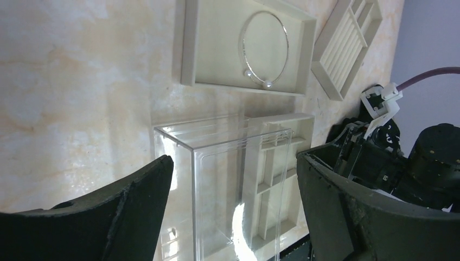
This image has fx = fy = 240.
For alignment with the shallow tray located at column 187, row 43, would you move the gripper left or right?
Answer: left
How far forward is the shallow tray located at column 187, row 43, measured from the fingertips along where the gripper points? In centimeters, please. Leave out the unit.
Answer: 18.0
